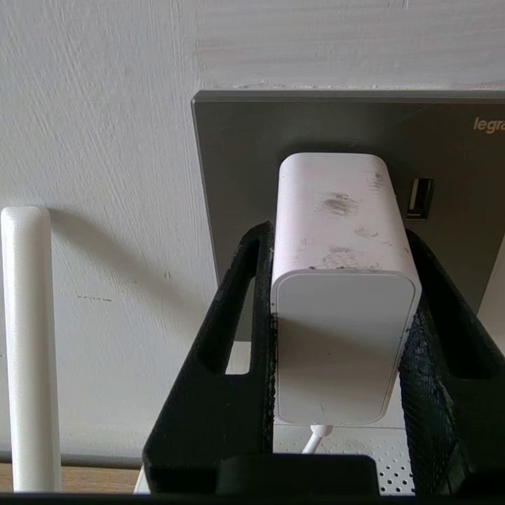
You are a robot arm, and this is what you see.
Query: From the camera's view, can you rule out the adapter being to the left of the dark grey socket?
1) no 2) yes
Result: 1
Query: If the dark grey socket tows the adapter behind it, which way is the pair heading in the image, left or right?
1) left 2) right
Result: 2
